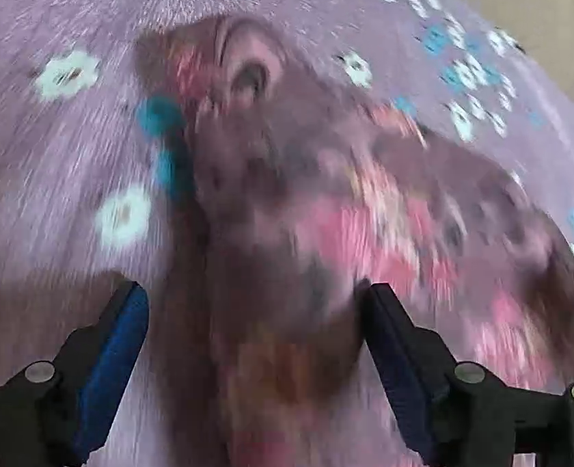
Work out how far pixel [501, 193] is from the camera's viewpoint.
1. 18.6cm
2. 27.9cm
1.
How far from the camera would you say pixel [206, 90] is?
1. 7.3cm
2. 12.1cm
2.
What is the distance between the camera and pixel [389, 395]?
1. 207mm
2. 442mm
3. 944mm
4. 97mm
4.
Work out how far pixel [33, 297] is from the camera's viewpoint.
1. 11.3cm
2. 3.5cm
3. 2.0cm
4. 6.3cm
1.
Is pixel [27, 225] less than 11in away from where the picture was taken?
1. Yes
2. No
1.
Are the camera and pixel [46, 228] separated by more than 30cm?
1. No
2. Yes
1.
